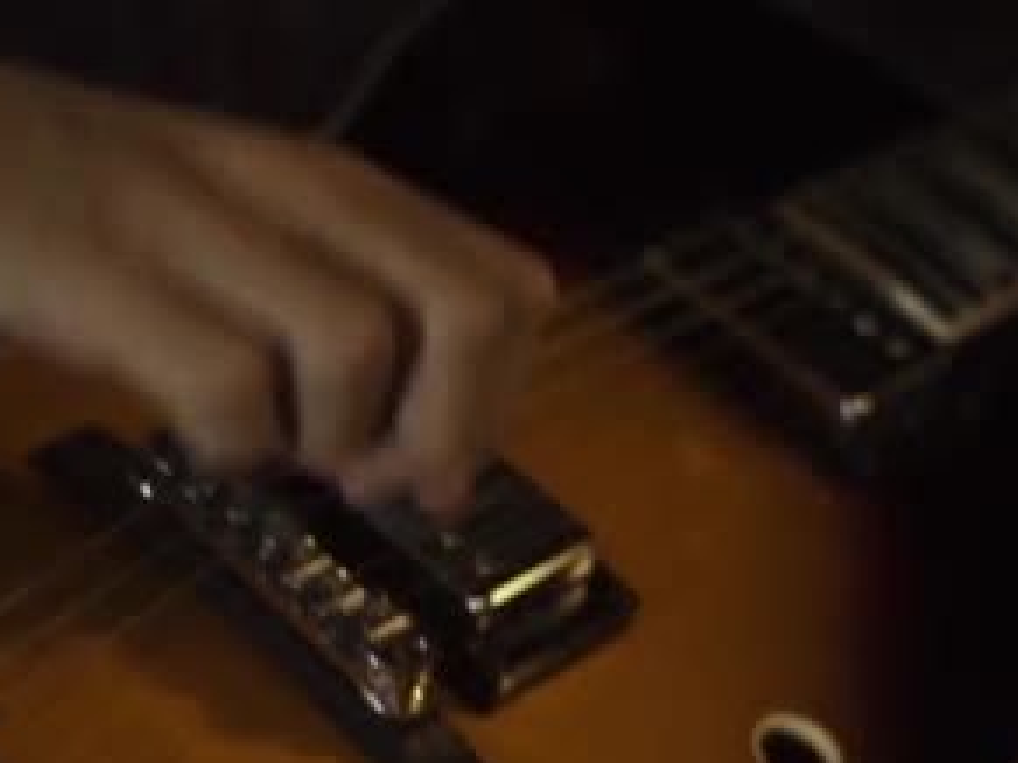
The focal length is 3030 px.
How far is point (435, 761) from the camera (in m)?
0.573
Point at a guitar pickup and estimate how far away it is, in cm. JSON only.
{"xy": [491, 582], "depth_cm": 58.7}
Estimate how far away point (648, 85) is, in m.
0.750
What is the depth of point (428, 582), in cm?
59.5
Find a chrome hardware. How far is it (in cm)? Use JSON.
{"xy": [299, 579], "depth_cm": 58.9}
